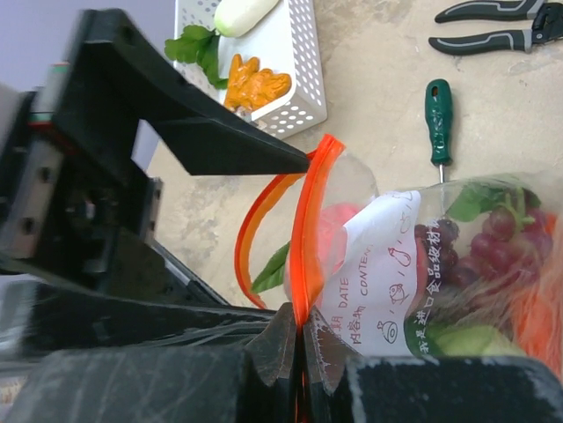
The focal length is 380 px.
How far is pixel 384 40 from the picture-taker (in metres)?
0.452

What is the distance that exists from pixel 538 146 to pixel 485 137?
47mm

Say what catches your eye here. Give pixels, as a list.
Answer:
- pale veg (244, 13)

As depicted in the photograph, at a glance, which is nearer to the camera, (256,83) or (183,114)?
(183,114)

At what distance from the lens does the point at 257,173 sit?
0.229 metres

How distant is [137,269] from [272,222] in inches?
12.58

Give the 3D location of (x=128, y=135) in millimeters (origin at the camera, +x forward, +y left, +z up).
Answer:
(184, 71, 36)

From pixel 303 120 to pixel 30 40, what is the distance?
413 mm

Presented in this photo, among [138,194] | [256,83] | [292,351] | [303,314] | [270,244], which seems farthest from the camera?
[256,83]

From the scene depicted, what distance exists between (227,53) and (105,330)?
585mm

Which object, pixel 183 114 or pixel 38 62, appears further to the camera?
pixel 38 62

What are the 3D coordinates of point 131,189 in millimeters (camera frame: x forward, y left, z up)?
(210, 80, 12)

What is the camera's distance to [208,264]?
56.2cm

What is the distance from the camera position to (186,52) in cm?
57.9

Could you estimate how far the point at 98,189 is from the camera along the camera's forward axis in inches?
6.94

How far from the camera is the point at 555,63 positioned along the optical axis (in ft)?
1.084

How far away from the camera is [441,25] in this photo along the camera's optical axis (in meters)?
0.410

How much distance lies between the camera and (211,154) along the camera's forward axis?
0.709 ft
